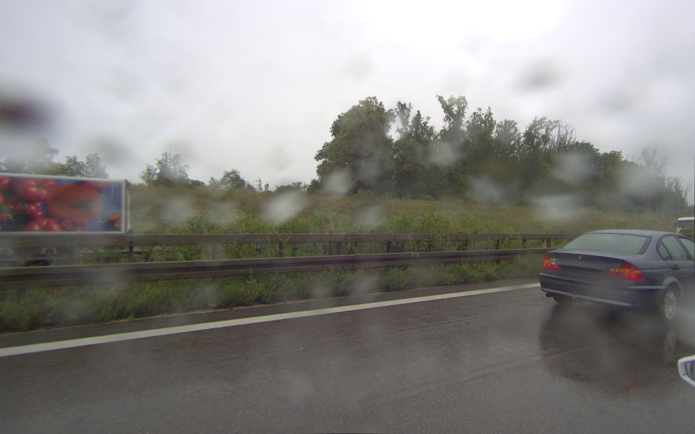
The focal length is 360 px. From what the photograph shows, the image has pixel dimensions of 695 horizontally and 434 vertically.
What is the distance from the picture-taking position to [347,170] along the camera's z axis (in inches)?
2470

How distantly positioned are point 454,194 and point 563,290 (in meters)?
62.5

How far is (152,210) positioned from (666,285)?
1856cm

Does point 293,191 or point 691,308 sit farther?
point 293,191

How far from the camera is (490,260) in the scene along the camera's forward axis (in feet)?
32.9

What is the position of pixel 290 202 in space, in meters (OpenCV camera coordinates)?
(-6.30, -1.73, 37.90)

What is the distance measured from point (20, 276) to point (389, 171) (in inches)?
2516

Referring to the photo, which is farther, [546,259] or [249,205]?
[249,205]

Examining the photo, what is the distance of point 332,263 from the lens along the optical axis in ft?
24.5

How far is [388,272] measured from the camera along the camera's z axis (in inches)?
315

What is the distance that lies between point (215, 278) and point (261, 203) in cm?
2996

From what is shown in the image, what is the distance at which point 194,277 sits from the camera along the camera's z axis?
6212 millimetres

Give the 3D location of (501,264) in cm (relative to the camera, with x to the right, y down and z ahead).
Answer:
(425, 121, 1002)

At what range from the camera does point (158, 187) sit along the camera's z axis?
55.9 feet

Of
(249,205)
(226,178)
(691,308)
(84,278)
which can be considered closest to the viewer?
(84,278)

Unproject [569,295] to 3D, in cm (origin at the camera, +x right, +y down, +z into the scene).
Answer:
(338, 112, 548)

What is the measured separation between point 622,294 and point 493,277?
4422 mm

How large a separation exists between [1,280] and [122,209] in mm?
12944

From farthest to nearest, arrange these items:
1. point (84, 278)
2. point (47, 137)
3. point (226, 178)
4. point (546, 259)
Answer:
point (226, 178), point (47, 137), point (546, 259), point (84, 278)

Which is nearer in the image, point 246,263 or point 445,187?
point 246,263

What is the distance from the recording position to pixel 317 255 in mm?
7253

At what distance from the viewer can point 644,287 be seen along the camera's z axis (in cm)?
504

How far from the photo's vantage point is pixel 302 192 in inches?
1675
